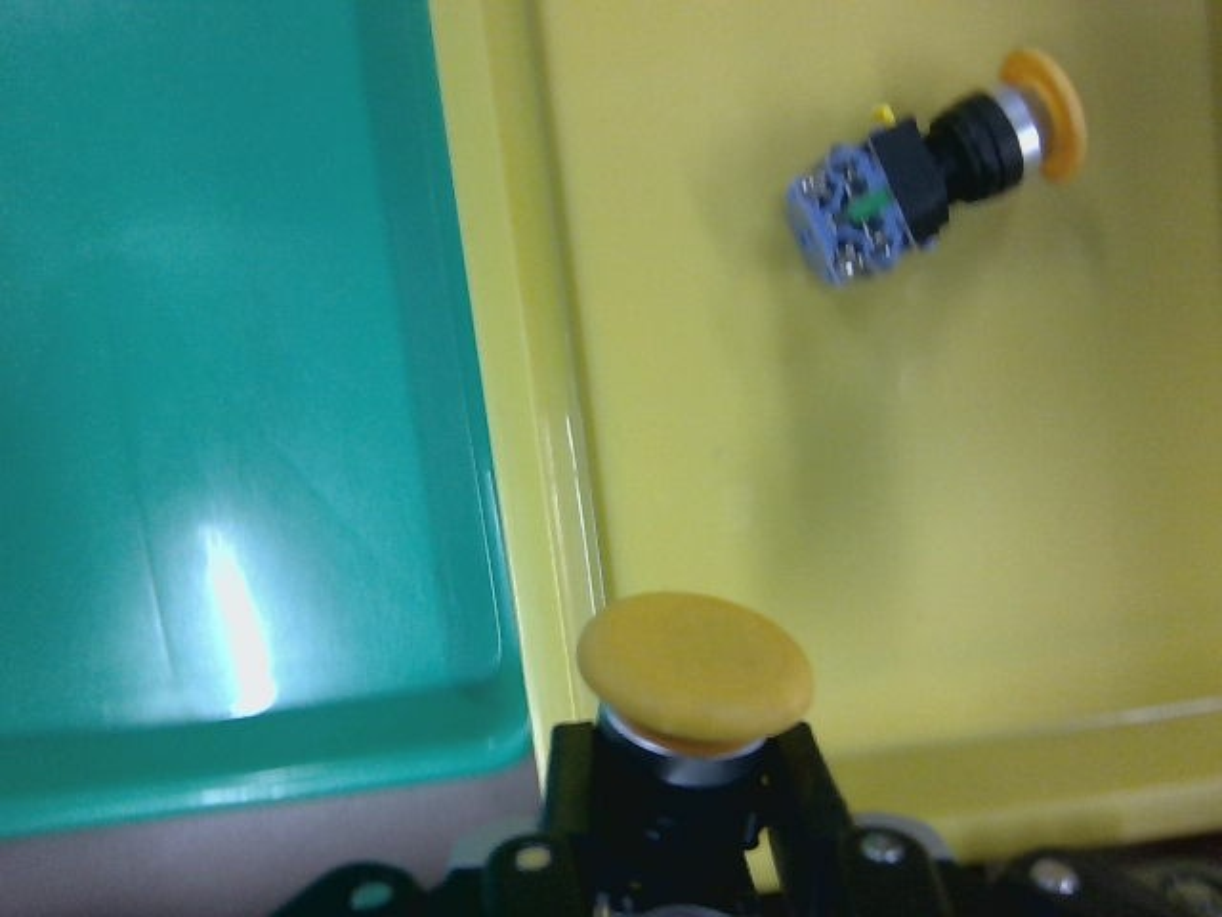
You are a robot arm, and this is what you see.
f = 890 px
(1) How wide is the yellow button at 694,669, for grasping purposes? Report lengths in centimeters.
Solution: 4.0 cm
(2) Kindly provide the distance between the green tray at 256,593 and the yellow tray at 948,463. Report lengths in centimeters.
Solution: 22.3 cm
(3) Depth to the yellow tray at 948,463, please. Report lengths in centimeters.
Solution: 28.0 cm
